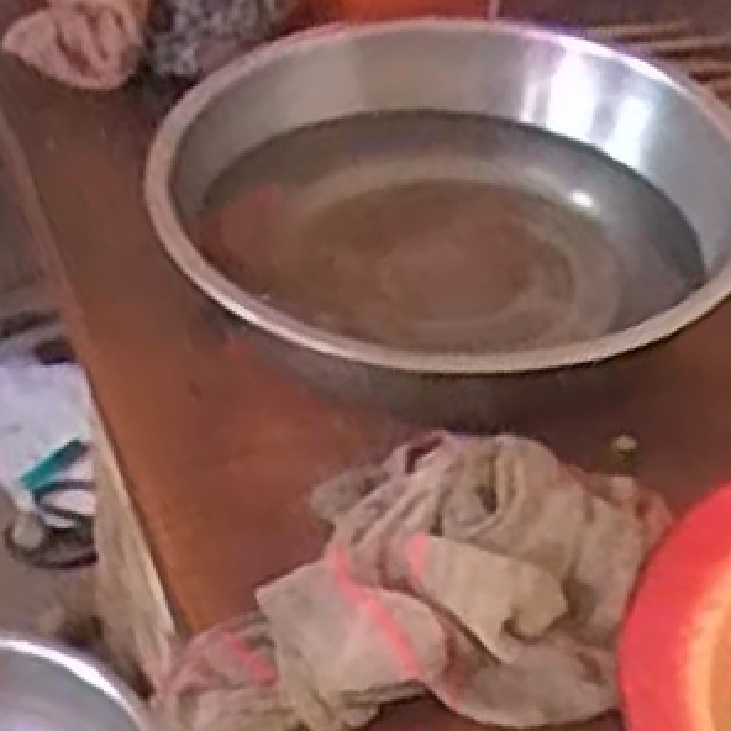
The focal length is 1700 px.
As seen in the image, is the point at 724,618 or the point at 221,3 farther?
the point at 221,3

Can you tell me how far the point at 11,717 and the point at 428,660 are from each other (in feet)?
2.425

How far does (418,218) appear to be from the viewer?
2.347 ft

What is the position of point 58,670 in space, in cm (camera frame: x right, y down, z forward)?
(-21.7, 21.5, 120.2)

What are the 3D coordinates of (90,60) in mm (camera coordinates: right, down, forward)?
(-128, -142, 835)

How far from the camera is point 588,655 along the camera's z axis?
21.72 inches

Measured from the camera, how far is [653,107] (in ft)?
2.264

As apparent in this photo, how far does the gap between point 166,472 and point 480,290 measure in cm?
14.7

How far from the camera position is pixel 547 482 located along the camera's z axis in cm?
58.1

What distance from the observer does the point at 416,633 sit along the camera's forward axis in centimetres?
54.0

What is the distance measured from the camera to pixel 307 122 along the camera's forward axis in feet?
2.419

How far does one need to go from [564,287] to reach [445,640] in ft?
0.685

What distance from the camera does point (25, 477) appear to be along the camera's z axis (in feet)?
4.699

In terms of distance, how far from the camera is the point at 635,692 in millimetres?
532

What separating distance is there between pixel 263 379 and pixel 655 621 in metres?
0.221

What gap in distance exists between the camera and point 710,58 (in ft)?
2.864

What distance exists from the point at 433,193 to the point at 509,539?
7.98 inches

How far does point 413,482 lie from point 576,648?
0.269 ft

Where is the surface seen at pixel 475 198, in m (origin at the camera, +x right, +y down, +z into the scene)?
(0.046, -0.068, 0.715)
